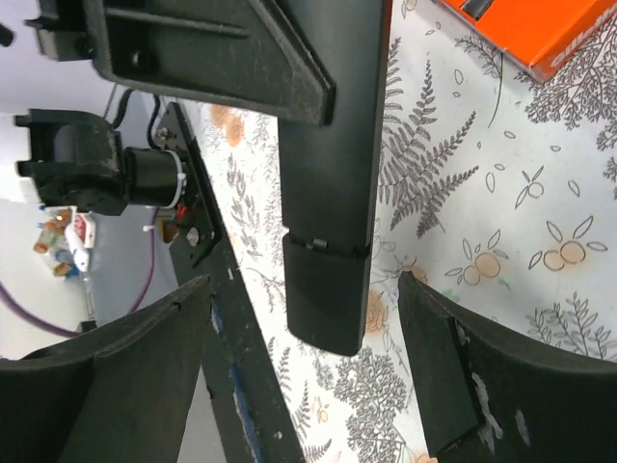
<question>The surface at (x=504, y=208): less than 0.09m from camera?</question>
<answer>No.</answer>
<question>Which sits further from the lens, the surface at (x=293, y=23) or the surface at (x=347, y=429)? Reply in plain English.</question>
<answer>The more distant is the surface at (x=347, y=429).</answer>
<question>What's the straight distance from the surface at (x=583, y=293) over to the surface at (x=504, y=208)? Reply in plain English.</question>
<answer>About 0.049m apart.</answer>
<question>Can you tell how far the surface at (x=336, y=177) is from the camera? Reply in plain English.</question>
<answer>I'd estimate 0.135m.</answer>
<question>Give the depth of the surface at (x=46, y=214) relative to the camera. Reply in plain English.</question>
<answer>I'd estimate 2.151m.</answer>
<question>Camera-to-surface at (x=469, y=113) range? Reply in plain English.</question>
<answer>That's 0.194m.</answer>
